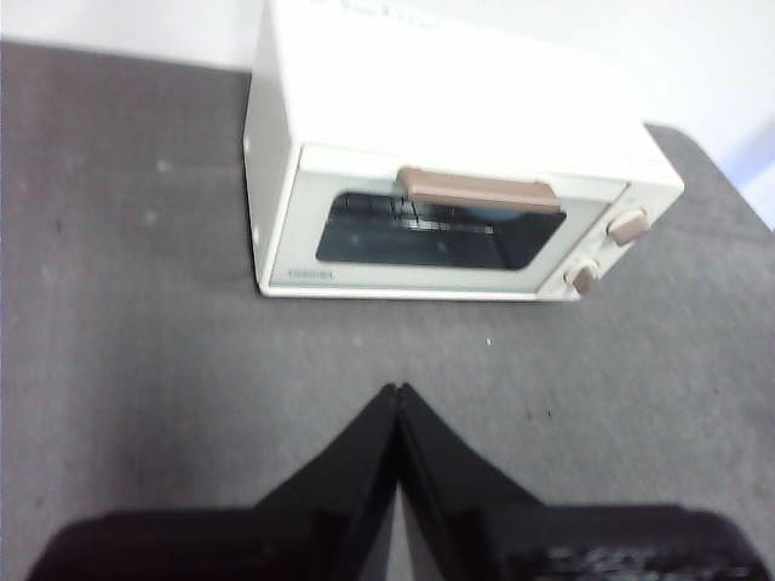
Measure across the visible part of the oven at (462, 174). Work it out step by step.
Physical size ~ 26.9 cm
Endpoints: (460, 299), (465, 27)
Apparent size = sqrt((465 - 460)**2 + (299 - 27)**2) = 272 px
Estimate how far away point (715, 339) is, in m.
0.712
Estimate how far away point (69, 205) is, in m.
0.516
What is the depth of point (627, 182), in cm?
47.3
